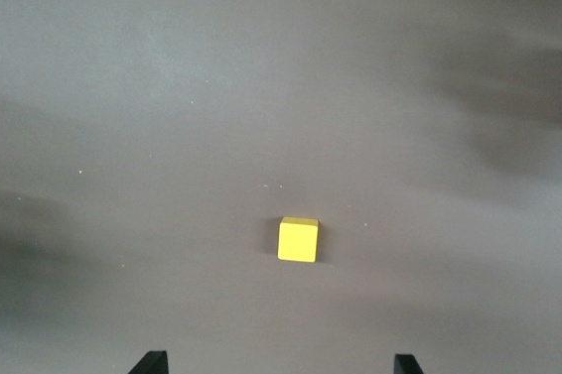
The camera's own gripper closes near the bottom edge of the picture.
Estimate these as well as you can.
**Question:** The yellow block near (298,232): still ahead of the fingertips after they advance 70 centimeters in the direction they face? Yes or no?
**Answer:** No.

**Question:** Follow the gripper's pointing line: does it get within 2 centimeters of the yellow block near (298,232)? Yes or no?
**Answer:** Yes.

